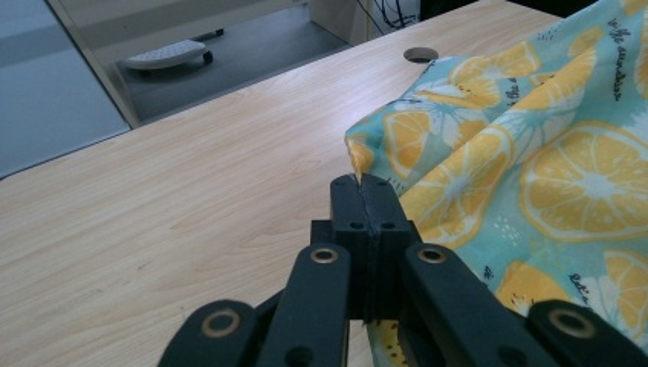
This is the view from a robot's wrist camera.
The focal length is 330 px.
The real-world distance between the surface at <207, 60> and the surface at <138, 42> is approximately 23 inches.
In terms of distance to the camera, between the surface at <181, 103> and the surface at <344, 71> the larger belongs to the surface at <181, 103>.
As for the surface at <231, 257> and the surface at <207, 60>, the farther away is the surface at <207, 60>.
